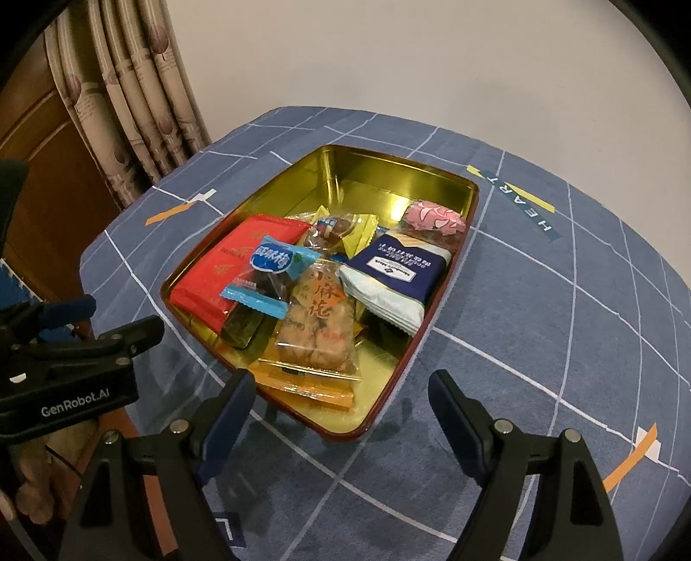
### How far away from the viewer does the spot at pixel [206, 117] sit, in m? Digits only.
0.731

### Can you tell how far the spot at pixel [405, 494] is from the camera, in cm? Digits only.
12.9

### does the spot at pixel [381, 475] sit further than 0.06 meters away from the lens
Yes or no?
Yes

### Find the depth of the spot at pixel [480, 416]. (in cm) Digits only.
7.4

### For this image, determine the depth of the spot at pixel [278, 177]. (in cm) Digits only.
23.4

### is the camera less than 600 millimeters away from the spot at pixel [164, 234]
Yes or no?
Yes

